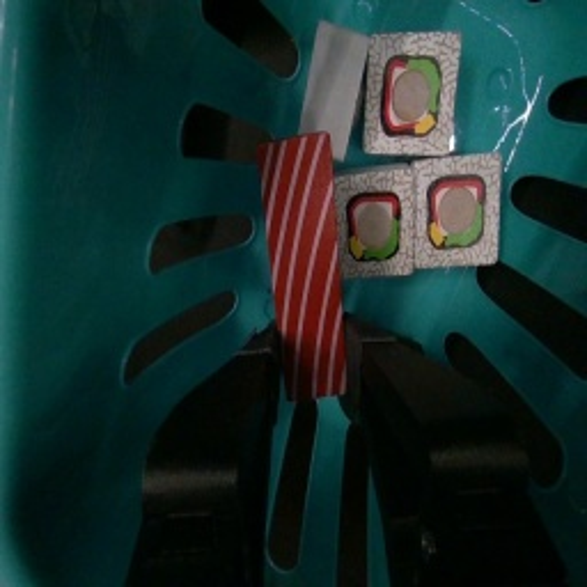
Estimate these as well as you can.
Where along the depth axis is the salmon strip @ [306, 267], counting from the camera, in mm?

~126 millimeters

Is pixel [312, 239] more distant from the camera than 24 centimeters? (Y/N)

N

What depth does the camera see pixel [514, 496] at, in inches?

~2.8 inches

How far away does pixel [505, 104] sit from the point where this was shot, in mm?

~160 millimeters

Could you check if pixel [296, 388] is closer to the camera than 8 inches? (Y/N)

Y

